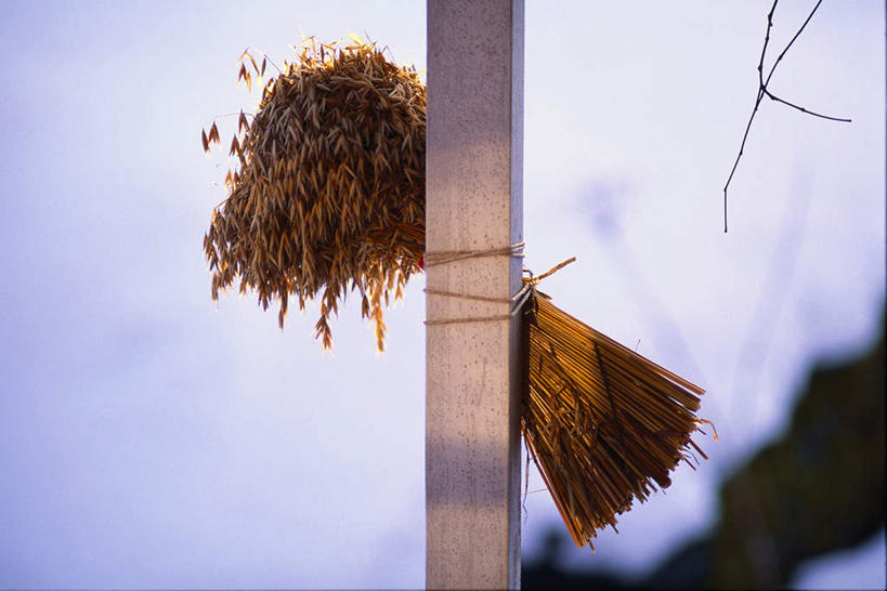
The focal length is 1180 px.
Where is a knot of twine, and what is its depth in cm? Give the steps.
Position in the image: (480, 254)
Edge pixels: (424, 290), (575, 259)
Apparent size = sqrt((575 - 424)^2 + (290 - 259)^2) = 154 px
Real size: about 14.3 cm
Depth = focal length * real size / apparent size = 1180 * 14.3 / 154 = 109.6 cm
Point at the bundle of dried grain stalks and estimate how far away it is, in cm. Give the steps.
Position in the image: (372, 246)
Edge pixels: (242, 77), (666, 484)
Apparent size = sqrt((666 - 242)^2 + (484 - 77)^2) = 588 px
Real size: about 56.9 cm
Depth = focal length * real size / apparent size = 1180 * 56.9 / 588 = 114.2 cm
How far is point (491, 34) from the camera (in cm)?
106.6
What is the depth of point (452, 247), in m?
1.086
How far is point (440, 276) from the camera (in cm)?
108.8
